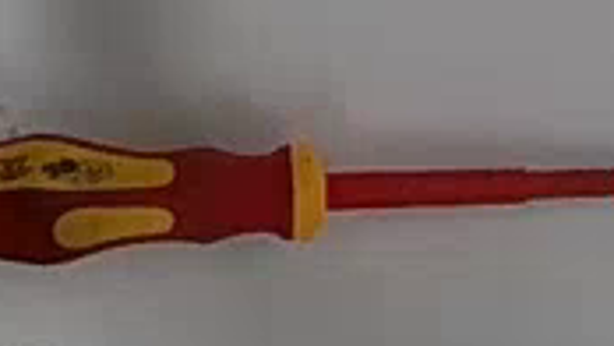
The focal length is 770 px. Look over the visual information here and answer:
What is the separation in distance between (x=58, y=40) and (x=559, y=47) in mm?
131

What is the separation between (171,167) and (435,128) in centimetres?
7.1

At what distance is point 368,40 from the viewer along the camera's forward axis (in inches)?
7.82

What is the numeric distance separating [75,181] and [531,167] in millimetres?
119

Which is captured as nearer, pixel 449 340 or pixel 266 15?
pixel 266 15

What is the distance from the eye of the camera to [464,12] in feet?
0.65

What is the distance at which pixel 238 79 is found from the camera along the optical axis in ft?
0.65

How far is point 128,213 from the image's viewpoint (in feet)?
0.58

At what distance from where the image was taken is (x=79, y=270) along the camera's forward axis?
208 mm

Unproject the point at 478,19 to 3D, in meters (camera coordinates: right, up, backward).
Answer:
(0.045, 0.041, -0.199)

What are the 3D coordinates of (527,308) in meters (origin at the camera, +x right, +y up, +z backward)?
(0.063, -0.039, -0.218)

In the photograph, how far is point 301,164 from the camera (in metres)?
0.18

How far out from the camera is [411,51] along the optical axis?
0.20m

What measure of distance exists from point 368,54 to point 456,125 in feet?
0.10

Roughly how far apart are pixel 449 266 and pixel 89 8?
0.12m

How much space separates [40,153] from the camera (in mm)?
175

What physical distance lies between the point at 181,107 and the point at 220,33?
22 millimetres

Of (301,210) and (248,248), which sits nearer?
(301,210)

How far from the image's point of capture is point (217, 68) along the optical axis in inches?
7.80

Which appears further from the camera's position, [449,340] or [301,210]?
[449,340]

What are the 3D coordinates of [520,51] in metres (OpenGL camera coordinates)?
(0.057, 0.033, -0.201)
